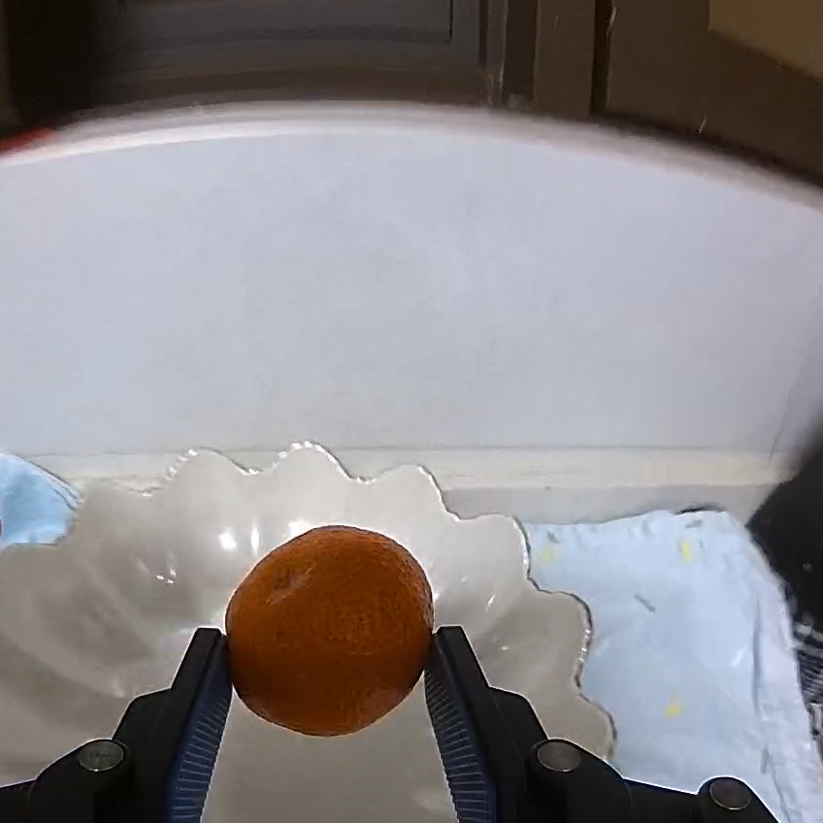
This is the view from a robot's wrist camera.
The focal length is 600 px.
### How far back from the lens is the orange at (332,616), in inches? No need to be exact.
~4 inches

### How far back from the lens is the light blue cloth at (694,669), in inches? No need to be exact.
~11 inches

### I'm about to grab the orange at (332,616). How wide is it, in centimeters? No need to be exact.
~4 centimeters

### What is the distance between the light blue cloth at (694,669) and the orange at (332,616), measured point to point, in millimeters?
~284 millimeters

